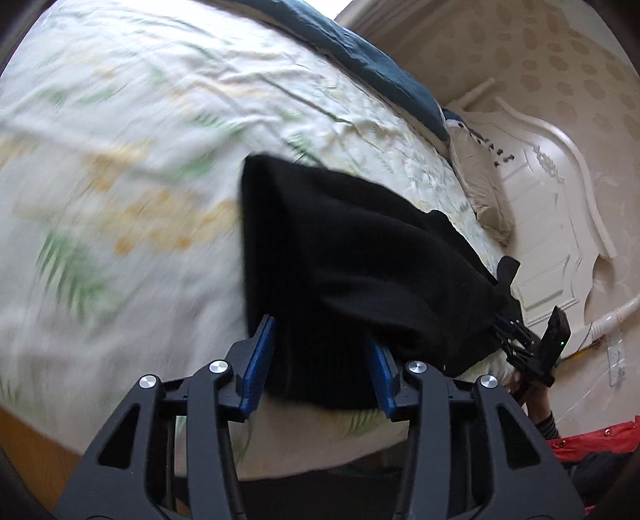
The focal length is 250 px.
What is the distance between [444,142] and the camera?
83.5 centimetres

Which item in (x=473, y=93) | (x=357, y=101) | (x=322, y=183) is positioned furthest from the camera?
(x=473, y=93)

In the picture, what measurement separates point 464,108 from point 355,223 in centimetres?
171.6

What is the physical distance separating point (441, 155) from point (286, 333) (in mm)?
997

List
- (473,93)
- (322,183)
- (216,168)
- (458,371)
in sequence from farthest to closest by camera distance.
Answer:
(473,93)
(458,371)
(322,183)
(216,168)

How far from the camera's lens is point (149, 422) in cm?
4.5

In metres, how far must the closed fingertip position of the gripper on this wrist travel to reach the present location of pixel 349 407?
0.06

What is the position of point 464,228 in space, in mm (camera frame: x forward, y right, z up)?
(545, 367, 77)

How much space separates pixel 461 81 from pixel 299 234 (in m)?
1.83

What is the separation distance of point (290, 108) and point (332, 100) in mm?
155

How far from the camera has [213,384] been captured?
0.215ft

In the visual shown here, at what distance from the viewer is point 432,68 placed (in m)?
1.16

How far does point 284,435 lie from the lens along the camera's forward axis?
0.355ft

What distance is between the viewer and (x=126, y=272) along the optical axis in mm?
85

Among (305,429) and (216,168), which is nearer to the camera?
(305,429)

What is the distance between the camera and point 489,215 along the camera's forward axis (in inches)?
28.50

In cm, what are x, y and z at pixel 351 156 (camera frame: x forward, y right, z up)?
(27.3, 3.7, 12.1)

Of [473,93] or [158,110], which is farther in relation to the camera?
[473,93]

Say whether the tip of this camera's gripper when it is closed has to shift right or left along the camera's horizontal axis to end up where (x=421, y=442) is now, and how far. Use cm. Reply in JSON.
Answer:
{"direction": "right", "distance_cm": 2.5}

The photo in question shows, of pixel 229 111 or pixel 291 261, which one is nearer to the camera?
pixel 291 261

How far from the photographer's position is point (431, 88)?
1.26m

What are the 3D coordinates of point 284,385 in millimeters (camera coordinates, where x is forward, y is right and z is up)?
(112, -18, -64)

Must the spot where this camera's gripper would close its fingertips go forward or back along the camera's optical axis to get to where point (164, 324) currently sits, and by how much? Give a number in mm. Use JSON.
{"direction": "back", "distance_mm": 41}

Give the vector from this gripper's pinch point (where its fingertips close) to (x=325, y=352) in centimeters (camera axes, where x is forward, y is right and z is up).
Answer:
(-0.6, 0.3, -1.5)

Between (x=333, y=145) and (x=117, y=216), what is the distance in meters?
0.23

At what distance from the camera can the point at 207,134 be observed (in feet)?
0.47

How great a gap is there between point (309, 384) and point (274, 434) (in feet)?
0.12
